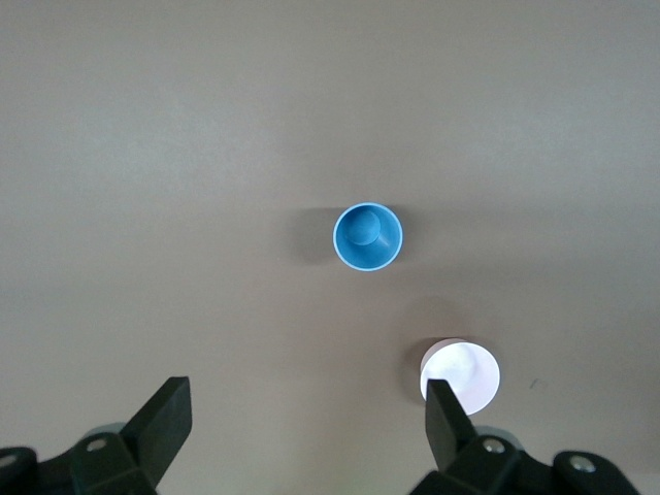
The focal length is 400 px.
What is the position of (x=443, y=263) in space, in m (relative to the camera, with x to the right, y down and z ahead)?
(0.165, 0.017, 0.598)

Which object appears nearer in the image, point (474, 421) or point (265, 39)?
point (265, 39)

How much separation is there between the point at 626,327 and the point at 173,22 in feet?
2.634

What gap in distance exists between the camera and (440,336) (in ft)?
2.026

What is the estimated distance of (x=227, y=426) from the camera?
0.635m

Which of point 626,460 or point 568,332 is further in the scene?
point 626,460

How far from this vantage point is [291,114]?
21.84 inches

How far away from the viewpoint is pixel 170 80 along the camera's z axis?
54.3 centimetres

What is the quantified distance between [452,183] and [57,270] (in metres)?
0.592

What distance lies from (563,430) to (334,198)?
535mm

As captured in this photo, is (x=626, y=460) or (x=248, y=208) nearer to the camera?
(x=248, y=208)

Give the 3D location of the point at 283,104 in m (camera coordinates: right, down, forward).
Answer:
(-0.069, -0.204, 0.552)

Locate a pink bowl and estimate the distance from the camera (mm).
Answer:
[460,375], 619 mm

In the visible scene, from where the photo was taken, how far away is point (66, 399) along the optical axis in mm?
619

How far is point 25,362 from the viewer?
607 millimetres

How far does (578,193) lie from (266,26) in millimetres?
502

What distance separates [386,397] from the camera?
63.3cm

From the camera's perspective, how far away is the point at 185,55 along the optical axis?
21.15 inches
